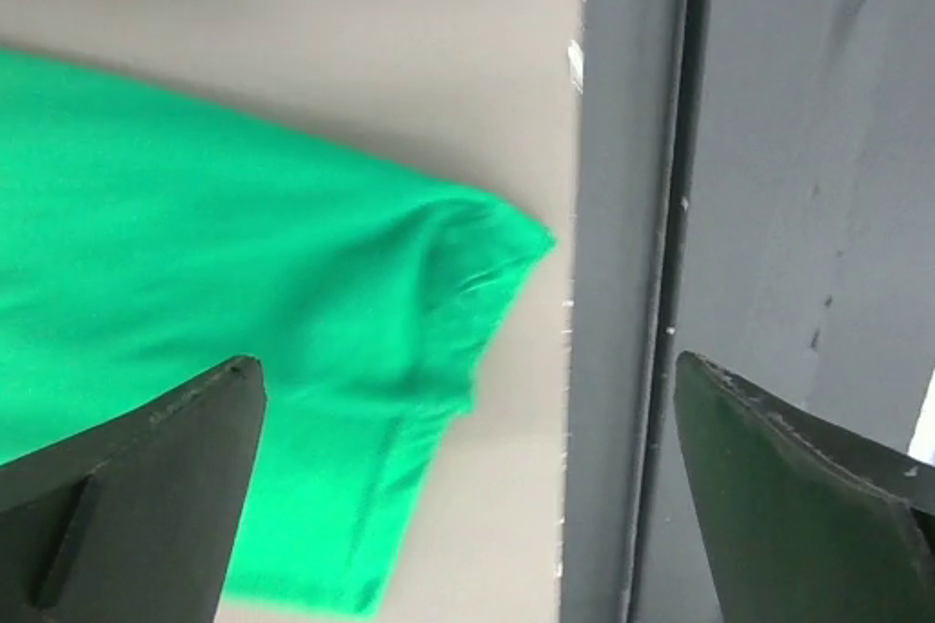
Distance from the claw tips to the green cloth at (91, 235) is estimated at 16.3 centimeters.
